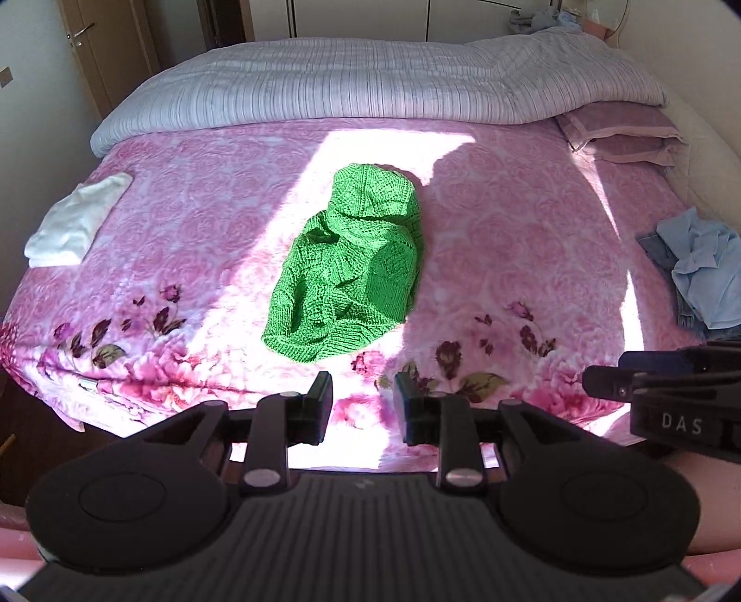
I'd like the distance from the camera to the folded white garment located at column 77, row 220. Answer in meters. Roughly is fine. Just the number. 0.57
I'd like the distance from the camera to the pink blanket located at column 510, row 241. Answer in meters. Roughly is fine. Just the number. 0.62
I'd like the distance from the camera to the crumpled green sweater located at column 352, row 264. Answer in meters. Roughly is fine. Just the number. 0.52
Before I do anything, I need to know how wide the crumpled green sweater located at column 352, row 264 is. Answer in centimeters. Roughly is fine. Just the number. 19
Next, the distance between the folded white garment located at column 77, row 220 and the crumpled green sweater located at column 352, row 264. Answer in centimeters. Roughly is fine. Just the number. 65
